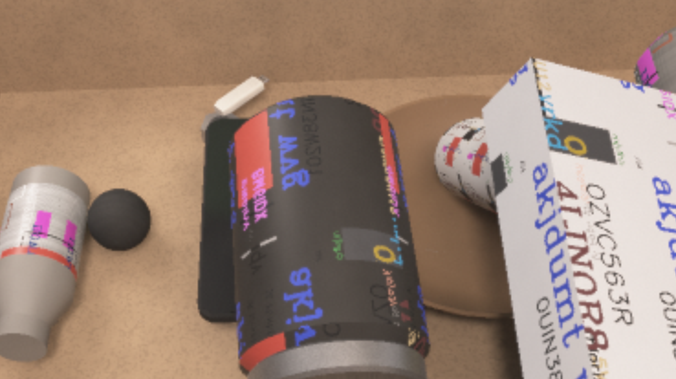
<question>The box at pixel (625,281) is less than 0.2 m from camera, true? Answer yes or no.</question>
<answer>no</answer>
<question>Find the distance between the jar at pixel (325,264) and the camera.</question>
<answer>approx. 0.362 m</answer>
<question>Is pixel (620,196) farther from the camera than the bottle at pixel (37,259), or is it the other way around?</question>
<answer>the bottle at pixel (37,259)</answer>
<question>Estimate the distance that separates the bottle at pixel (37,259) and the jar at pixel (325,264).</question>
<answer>approx. 0.196 m</answer>
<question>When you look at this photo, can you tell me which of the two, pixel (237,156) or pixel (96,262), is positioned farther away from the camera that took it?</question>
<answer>pixel (96,262)</answer>
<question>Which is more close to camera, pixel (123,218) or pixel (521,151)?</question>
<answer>pixel (521,151)</answer>
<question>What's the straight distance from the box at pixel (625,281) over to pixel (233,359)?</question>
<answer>approx. 0.234 m</answer>
